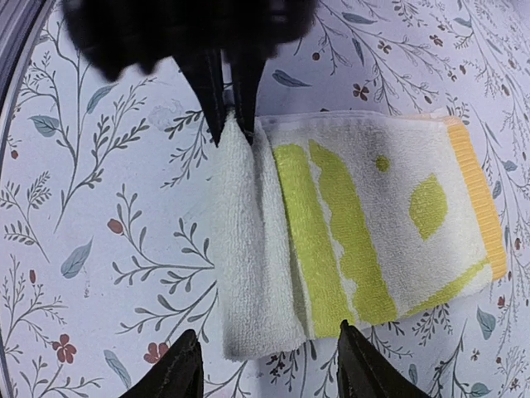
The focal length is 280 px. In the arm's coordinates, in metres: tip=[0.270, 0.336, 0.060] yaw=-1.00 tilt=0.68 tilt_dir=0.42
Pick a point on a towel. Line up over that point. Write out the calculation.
Towel: pixel (383, 231)
Where the gripper would land: (261, 324)
Error right in the picture: about 0.075 m
Error up in the picture: about 0.045 m
Picture right, in the arm's axes = (cos(yaw), sin(yaw)) = (cos(-1.00), sin(-1.00)) = (0.540, -0.841)
Picture up, in the arm's axes = (-sin(yaw), cos(yaw)) = (0.841, 0.540)
Move = error right * picture right + error up * picture up = 0.075 * (0.540, -0.841) + 0.045 * (0.841, 0.540) = (0.078, -0.039) m
Goal = tip + move = (0.270, 0.336) + (0.078, -0.039) = (0.348, 0.297) m
Length of the move = sqrt(0.078^2 + (-0.039)^2) = 0.087 m
Lined up to begin with (within 0.02 m)? 0.087 >= 0.02, so no
